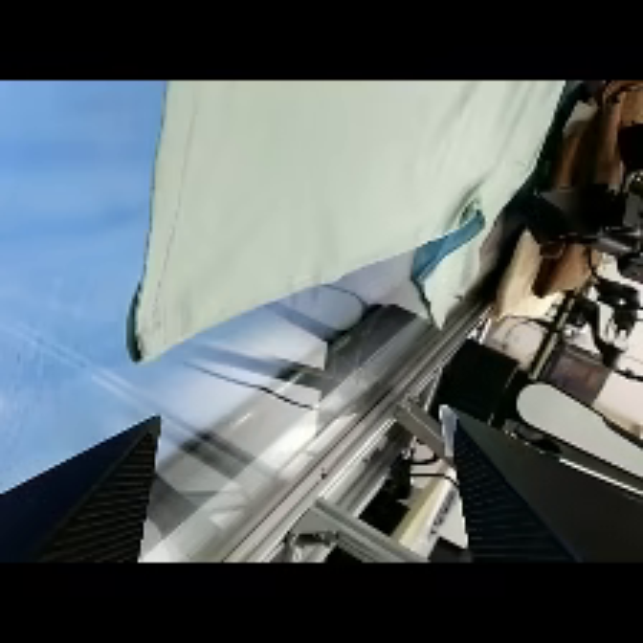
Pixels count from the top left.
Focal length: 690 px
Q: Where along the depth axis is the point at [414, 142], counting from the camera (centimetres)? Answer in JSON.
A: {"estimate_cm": 43.8}
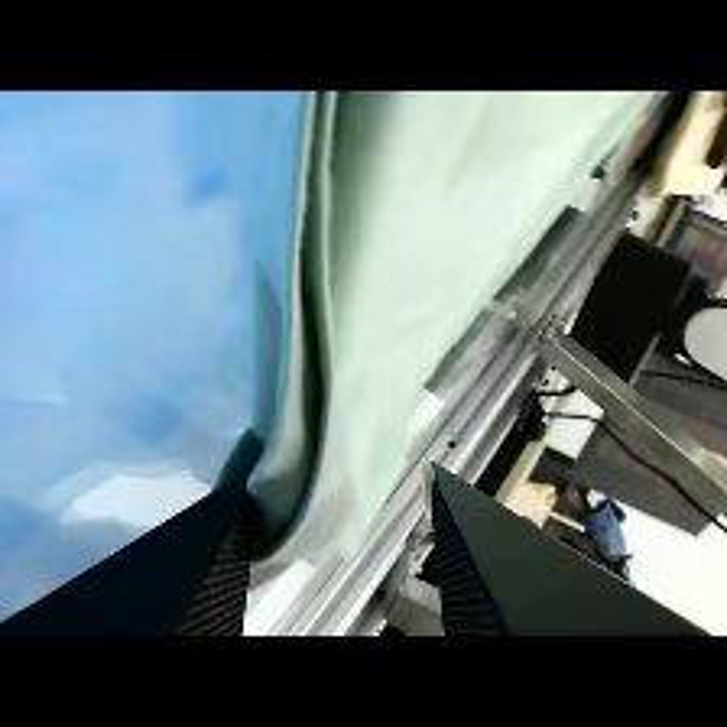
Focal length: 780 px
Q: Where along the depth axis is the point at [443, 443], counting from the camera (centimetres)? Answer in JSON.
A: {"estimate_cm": 48.0}
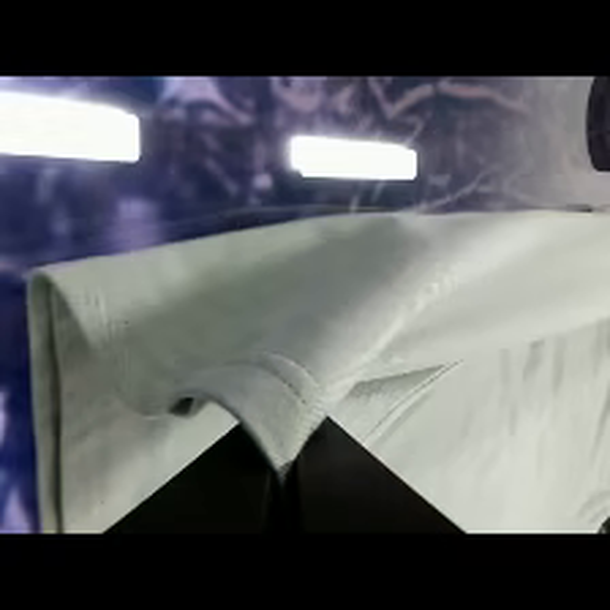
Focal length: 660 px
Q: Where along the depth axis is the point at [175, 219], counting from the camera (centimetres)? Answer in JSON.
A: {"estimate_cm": 21.1}
